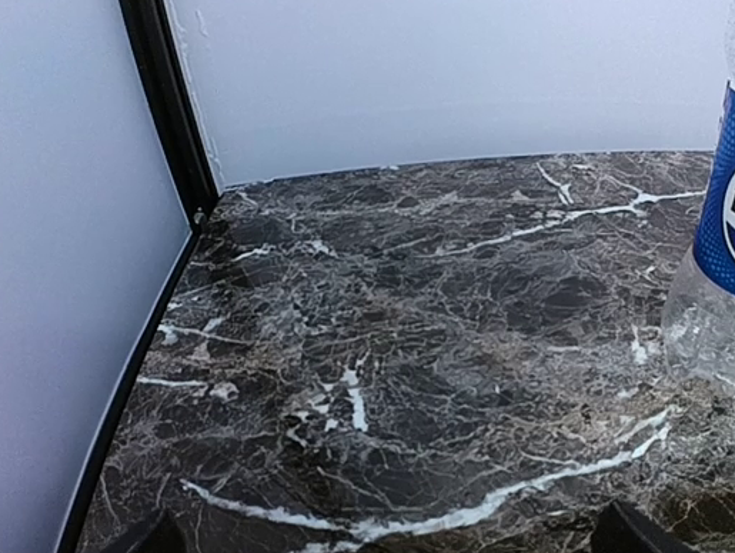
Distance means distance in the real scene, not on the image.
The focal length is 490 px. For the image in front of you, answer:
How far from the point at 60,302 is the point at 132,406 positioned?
0.080m

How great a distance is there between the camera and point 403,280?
29.7 centimetres

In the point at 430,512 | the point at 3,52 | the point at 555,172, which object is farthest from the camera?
the point at 555,172

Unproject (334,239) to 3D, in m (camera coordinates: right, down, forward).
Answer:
(-0.023, -0.026, 0.341)

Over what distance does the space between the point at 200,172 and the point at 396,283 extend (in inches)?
10.01

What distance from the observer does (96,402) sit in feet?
0.888

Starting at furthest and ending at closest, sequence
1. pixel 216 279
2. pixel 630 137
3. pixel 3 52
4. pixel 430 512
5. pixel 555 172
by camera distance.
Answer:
pixel 630 137 > pixel 555 172 > pixel 216 279 > pixel 3 52 > pixel 430 512

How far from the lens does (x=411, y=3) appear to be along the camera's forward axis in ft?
1.200

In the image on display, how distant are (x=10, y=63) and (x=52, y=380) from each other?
0.614 ft

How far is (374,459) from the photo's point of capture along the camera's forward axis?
0.204m

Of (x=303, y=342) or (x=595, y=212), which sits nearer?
(x=303, y=342)

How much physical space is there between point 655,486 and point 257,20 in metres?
0.431

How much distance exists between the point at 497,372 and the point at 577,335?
0.051 meters

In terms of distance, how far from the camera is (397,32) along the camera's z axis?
38.1 centimetres

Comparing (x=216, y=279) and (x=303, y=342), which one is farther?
(x=216, y=279)

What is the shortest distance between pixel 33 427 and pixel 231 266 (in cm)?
17.3

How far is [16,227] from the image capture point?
8.80 inches

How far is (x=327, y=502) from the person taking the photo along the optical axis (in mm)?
189

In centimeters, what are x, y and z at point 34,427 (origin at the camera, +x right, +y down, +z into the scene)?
(-17.9, 8.1, 21.3)

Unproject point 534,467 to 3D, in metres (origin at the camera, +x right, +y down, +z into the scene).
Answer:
(0.070, 0.081, 0.187)

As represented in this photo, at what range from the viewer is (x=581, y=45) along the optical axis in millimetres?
376

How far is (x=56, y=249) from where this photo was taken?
0.259 metres

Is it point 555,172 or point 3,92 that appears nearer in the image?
point 3,92
